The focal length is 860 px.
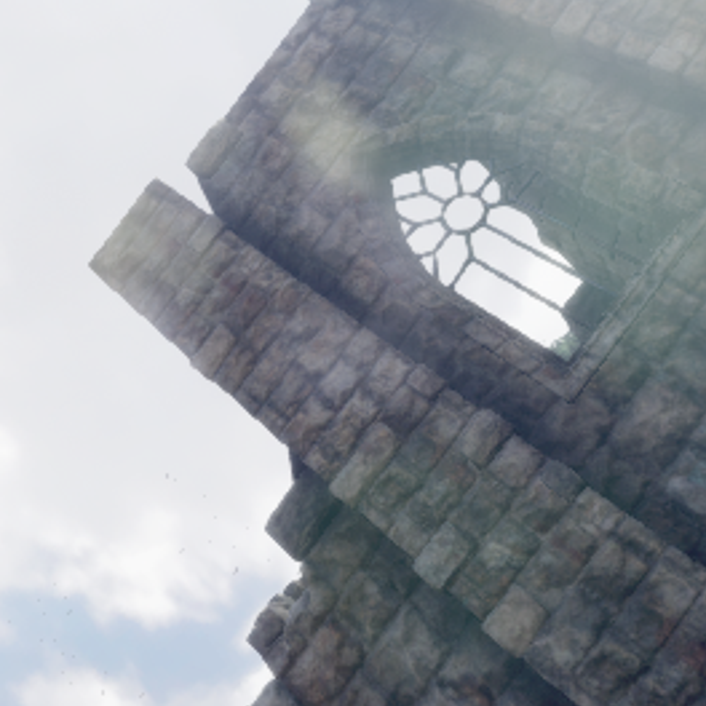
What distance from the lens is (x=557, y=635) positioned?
6.74 m

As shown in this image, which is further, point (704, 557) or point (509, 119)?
point (509, 119)

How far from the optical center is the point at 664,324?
7.38 metres

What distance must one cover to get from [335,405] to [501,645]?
2.32 metres

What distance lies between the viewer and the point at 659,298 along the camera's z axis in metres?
7.45

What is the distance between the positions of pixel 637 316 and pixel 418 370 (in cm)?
186

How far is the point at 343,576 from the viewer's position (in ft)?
25.6

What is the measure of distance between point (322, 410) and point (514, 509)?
187cm

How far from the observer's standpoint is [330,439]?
7.82 m

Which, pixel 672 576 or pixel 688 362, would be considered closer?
pixel 672 576

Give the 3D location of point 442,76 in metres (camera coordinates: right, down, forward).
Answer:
(0.94, -2.94, 8.84)

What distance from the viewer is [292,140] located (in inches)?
367

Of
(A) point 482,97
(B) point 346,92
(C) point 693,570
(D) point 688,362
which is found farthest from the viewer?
(B) point 346,92

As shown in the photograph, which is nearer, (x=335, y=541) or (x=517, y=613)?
(x=517, y=613)

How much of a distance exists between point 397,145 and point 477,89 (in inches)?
38.8

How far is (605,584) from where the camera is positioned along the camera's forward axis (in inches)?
264

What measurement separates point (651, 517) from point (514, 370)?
1.53 metres

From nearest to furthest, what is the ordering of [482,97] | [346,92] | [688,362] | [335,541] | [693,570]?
[693,570], [688,362], [335,541], [482,97], [346,92]

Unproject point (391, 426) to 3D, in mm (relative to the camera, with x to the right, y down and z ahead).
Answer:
(307, 581, 7638)

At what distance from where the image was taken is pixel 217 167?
9.61 meters

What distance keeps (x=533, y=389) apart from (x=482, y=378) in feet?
1.45

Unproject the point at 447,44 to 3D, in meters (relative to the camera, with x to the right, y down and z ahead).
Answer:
(1.01, -3.32, 8.92)

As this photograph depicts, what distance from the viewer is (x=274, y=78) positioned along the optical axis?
970cm
